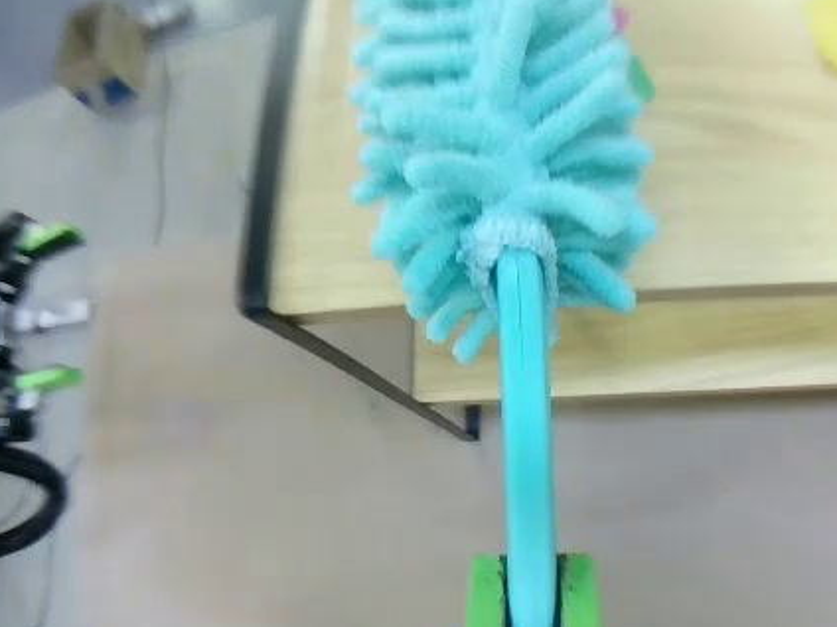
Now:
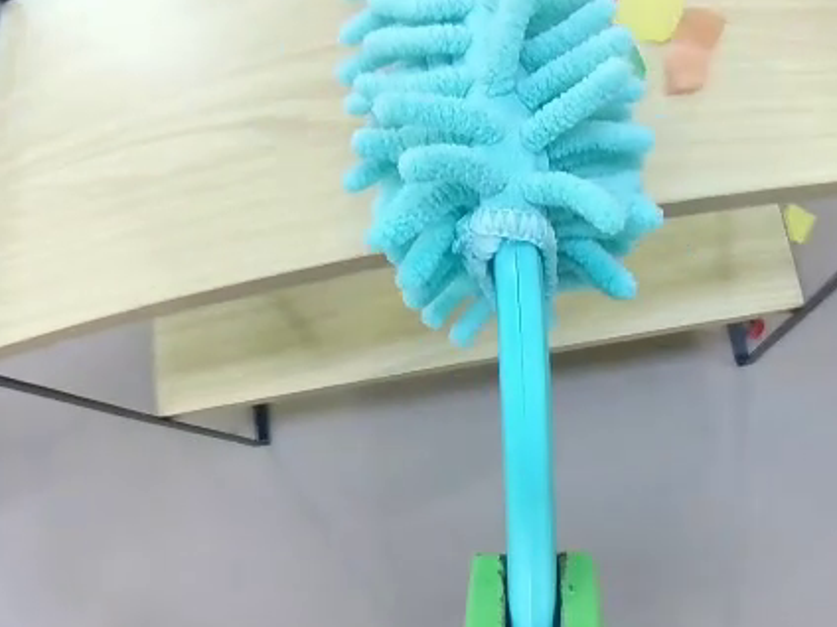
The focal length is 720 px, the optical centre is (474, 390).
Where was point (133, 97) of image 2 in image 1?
hidden
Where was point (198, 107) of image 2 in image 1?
hidden
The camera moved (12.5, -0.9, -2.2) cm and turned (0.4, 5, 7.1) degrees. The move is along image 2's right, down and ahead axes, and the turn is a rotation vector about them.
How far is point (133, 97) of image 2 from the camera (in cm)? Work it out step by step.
Same point in image 1: hidden, so can't triangulate
Estimated depth ≈ 27.6 cm
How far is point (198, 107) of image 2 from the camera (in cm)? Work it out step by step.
Same point in image 1: hidden, so can't triangulate
Estimated depth ≈ 26.6 cm
